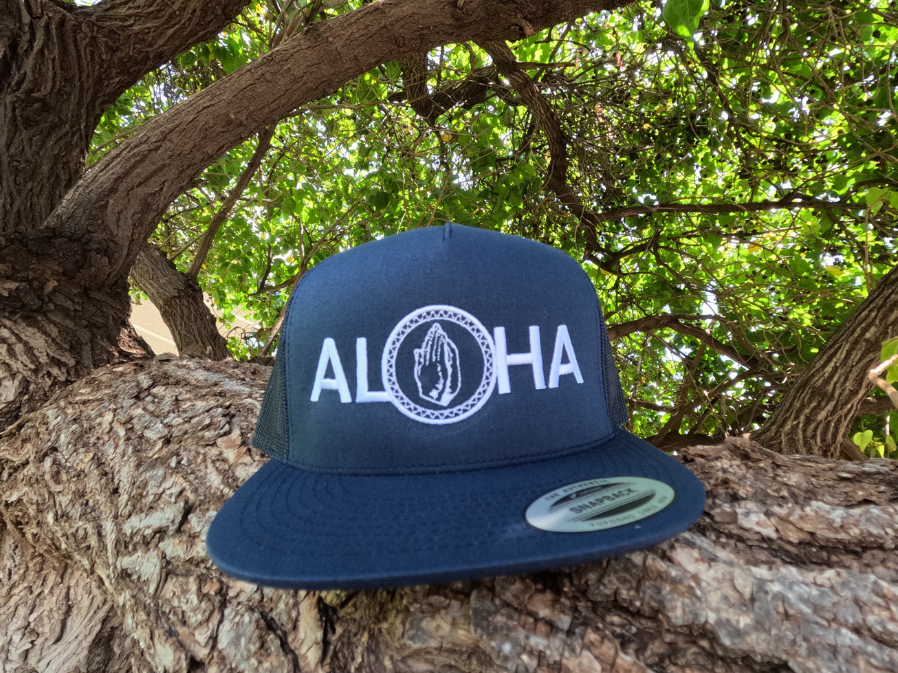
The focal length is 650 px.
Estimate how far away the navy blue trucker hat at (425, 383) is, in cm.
27.2
